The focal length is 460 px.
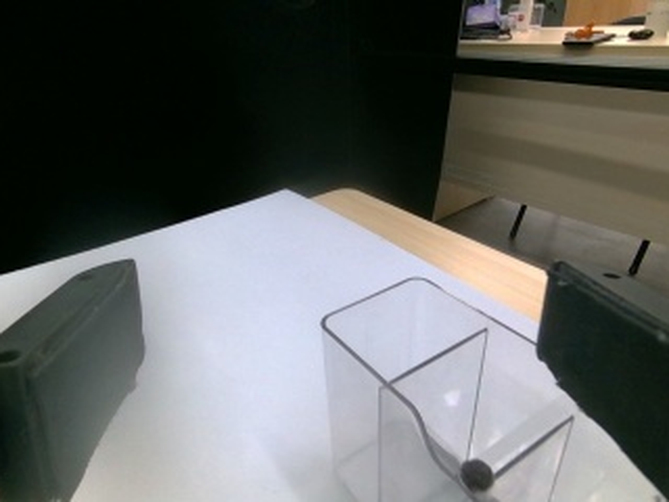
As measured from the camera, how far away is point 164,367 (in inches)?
12.39

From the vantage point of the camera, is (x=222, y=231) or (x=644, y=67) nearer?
(x=222, y=231)

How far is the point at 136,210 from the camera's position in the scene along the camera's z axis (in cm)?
122.3

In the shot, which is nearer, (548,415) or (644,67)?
(548,415)

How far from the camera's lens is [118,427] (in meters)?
0.27

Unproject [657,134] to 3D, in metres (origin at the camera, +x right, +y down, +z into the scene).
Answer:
(0.798, -0.288, 1.184)

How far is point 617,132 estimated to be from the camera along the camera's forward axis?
124.7 centimetres

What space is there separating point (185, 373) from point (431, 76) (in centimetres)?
111.7

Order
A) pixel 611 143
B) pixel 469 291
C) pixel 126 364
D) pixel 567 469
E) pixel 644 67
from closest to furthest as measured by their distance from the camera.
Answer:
pixel 126 364 → pixel 567 469 → pixel 469 291 → pixel 644 67 → pixel 611 143

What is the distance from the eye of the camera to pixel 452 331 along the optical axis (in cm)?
21.3

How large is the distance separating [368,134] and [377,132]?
38 mm

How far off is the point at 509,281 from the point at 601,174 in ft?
3.56

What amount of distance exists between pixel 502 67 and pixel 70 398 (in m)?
1.14

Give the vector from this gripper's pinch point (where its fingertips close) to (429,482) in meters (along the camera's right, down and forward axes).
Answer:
(0.032, 0.072, 0.044)

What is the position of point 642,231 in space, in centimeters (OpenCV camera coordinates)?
(83.3, -5.4, 129.3)

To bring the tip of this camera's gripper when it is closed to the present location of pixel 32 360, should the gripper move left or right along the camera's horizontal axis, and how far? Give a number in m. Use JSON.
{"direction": "left", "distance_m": 0.034}

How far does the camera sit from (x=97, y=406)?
0.203ft

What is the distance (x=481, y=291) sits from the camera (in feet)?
1.26

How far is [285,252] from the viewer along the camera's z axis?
1.487 ft

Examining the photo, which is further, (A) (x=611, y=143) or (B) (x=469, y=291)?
(A) (x=611, y=143)

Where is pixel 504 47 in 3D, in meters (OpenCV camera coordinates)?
(0.481, -0.580, 1.324)

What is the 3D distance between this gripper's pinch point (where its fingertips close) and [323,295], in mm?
276

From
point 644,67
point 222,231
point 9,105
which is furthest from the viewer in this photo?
point 9,105

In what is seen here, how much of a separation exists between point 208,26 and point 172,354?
1.10 metres

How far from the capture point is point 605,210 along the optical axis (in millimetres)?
1345

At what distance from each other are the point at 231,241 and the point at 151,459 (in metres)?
0.26

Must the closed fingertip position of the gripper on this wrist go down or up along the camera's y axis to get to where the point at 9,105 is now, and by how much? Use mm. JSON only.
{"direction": "up", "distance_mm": 333}
